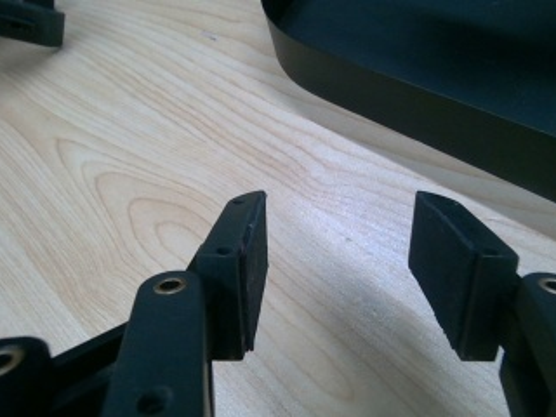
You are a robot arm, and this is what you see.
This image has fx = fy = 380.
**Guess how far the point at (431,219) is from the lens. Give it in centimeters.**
8.9cm.

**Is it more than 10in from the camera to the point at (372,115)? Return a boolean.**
False

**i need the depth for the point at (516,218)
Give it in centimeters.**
12.8cm.

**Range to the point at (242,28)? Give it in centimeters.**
23.8cm.

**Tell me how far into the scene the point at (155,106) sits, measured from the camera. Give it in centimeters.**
21.2cm.

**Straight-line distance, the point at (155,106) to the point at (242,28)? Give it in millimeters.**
76mm.

